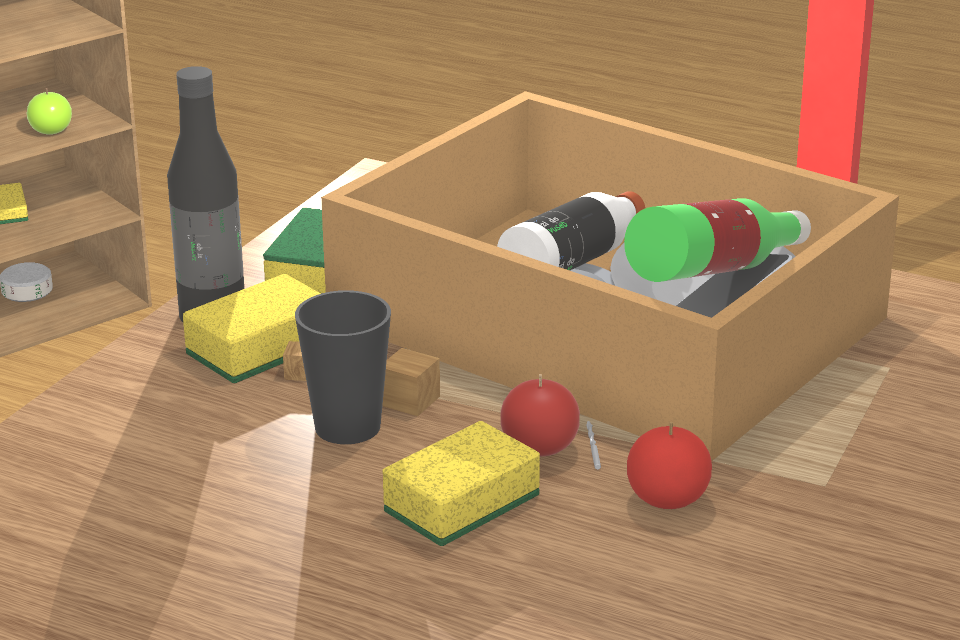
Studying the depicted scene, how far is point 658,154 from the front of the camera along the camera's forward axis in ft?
6.213

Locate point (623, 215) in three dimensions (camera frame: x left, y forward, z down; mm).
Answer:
(-127, 1812, -93)

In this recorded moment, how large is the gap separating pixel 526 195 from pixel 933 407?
1.640 ft

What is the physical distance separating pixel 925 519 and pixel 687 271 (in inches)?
10.54

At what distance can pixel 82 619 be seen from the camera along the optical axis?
1.441m

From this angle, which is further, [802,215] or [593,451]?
[802,215]

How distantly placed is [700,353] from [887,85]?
280.7cm

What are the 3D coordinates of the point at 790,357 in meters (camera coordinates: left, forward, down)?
(-0.255, 1.682, 0.031)

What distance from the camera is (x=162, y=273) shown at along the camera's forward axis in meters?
3.519

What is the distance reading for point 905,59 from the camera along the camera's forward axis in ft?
14.377

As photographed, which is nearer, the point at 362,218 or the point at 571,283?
the point at 571,283

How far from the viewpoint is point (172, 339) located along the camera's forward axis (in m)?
1.797

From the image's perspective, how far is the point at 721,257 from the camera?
5.424 feet

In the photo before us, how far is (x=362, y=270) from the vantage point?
177.6 centimetres

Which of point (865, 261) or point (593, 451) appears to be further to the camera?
point (865, 261)

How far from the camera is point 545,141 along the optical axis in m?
1.972

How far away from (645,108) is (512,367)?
8.222 ft
